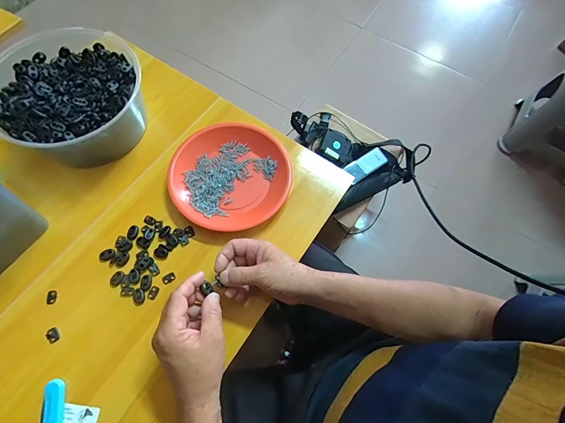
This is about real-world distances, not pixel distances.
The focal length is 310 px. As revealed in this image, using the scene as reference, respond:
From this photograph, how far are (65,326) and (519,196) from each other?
1.596 metres

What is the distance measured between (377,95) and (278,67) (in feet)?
1.512

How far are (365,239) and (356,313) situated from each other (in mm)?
697

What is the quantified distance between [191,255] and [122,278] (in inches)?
3.97

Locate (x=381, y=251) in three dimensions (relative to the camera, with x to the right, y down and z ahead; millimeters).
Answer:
(351, 143, 1081)

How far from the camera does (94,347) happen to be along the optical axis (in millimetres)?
419

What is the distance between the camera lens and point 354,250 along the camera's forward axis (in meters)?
1.097

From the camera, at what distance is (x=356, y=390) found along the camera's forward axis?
0.365 meters

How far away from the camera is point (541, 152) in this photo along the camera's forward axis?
4.034ft

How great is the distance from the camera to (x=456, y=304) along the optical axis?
383mm

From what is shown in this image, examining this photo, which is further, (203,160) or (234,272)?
(203,160)

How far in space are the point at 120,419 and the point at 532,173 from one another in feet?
5.211

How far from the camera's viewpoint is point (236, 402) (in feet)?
1.599

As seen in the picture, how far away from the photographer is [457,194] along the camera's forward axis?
1.304 metres

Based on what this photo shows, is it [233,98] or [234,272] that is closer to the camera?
[234,272]

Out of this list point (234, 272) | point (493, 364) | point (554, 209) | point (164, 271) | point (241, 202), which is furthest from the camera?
point (554, 209)

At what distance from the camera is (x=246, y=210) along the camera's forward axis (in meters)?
0.497

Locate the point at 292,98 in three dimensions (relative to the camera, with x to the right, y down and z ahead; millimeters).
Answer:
(47, -520, 1411)

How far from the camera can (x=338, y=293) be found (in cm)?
39.4

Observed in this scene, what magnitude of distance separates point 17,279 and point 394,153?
0.887 meters

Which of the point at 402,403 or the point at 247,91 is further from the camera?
the point at 247,91

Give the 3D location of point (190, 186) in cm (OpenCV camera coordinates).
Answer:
(-15.0, -4.0, 50.0)

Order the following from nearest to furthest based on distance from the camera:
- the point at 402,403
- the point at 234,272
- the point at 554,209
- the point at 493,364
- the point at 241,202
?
the point at 493,364 < the point at 402,403 < the point at 234,272 < the point at 241,202 < the point at 554,209
